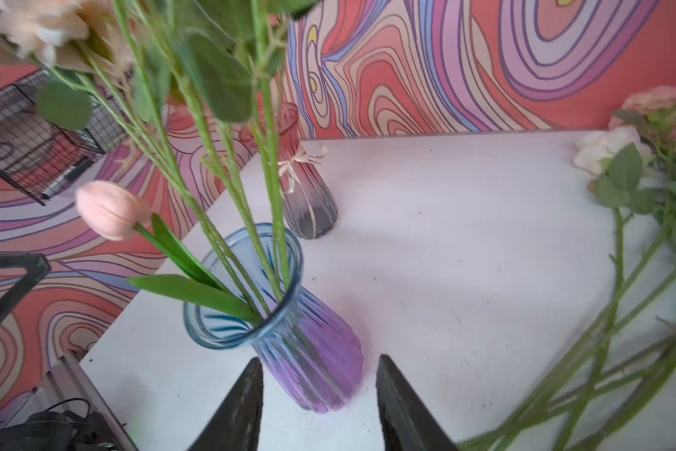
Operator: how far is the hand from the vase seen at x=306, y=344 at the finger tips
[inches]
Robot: 5.7 inches.
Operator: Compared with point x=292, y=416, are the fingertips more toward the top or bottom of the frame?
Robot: Top.
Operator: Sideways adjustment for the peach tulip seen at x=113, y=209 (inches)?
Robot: 5.0 inches left.
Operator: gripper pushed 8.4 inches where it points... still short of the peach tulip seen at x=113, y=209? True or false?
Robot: False.
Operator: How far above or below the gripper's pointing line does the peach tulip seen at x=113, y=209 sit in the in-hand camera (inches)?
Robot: 0.9 inches up.
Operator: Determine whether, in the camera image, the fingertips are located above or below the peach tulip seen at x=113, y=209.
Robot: Below.
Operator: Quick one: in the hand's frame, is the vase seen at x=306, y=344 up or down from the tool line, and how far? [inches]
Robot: 4.2 inches down.
